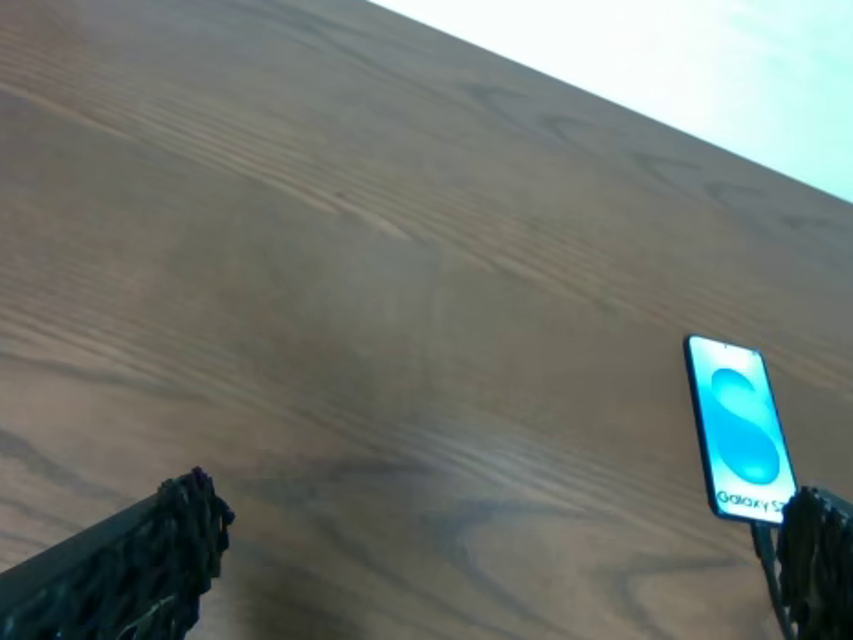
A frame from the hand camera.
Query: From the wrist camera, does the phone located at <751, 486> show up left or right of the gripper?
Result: I'd say right.
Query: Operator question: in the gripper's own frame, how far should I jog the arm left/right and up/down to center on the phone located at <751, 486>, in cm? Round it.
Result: You'd move 18 centimetres right and 24 centimetres down.
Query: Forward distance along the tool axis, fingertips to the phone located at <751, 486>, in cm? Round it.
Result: Approximately 27 centimetres.
